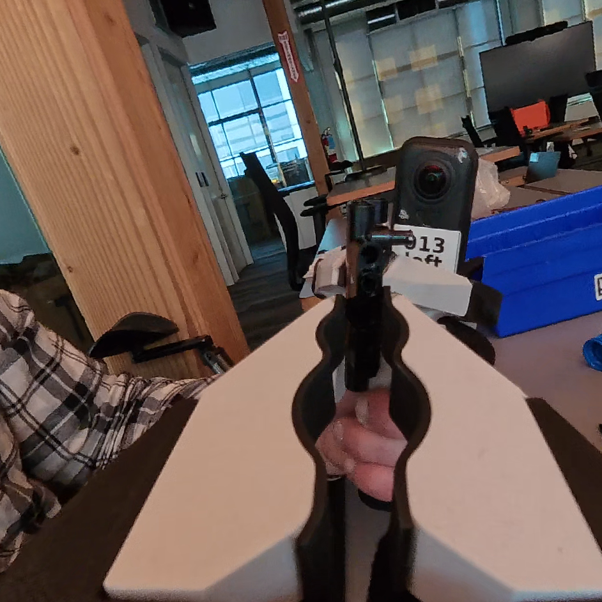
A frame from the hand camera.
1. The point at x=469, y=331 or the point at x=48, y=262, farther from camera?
The point at x=48, y=262
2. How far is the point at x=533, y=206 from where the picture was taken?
71.5 centimetres
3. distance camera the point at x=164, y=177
81.1 centimetres
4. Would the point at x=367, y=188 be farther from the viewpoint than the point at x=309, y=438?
Yep
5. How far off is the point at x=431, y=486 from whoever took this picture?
7.2 centimetres
